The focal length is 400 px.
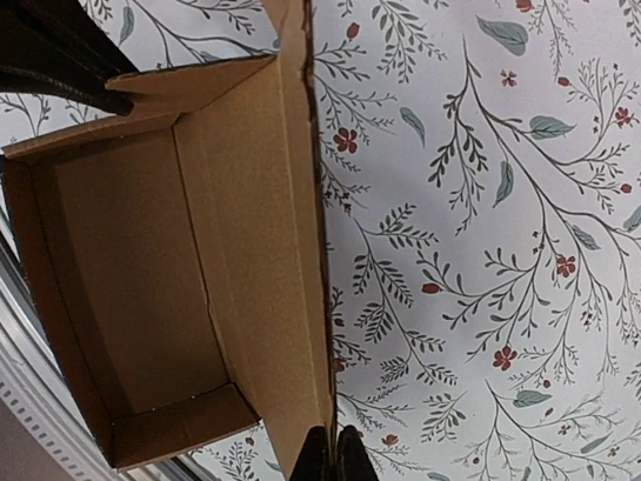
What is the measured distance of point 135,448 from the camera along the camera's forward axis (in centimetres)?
19.8

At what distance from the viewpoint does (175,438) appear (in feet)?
0.681

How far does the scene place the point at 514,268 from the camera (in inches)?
9.11

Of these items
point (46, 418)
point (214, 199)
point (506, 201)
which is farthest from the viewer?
point (46, 418)

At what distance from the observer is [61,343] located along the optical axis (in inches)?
6.85

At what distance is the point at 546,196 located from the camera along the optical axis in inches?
8.57

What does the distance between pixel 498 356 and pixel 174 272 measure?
0.718 feet

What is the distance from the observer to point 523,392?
10.11 inches

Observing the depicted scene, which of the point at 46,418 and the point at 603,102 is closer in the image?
the point at 603,102

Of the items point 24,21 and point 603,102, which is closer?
point 24,21

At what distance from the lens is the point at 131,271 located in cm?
21.6

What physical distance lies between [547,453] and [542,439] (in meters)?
0.023

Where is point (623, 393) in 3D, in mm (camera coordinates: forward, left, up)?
(255, -256, -131)

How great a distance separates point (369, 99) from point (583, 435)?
12.79 inches

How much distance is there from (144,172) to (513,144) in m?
0.212

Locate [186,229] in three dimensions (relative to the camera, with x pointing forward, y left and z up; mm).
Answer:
(231, 80, 6)

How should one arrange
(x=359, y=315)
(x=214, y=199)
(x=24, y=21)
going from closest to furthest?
(x=24, y=21)
(x=214, y=199)
(x=359, y=315)

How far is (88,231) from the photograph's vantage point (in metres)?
0.198

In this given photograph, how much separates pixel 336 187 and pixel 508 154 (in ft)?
0.338

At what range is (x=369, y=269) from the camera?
23.8cm

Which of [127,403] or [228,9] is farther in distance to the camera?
[127,403]

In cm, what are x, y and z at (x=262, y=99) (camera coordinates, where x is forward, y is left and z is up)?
(11.2, 1.7, 4.1)

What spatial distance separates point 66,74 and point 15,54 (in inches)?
0.68
